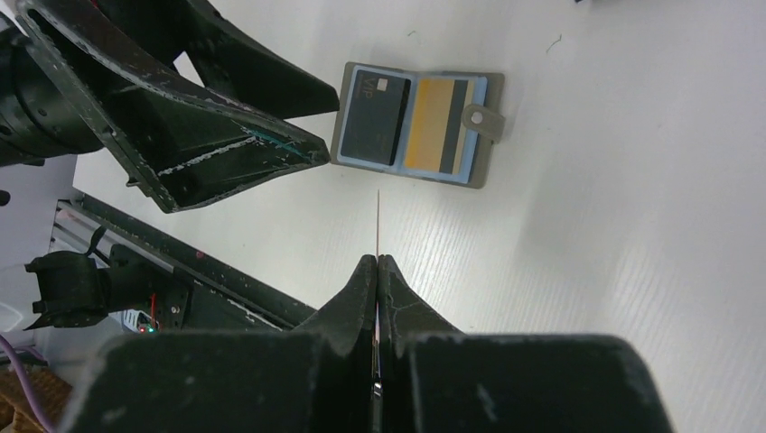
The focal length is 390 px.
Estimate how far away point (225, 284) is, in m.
0.51
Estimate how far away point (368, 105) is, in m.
0.38
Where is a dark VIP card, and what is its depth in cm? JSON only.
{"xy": [381, 90], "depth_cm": 38.1}
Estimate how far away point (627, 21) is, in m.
0.30
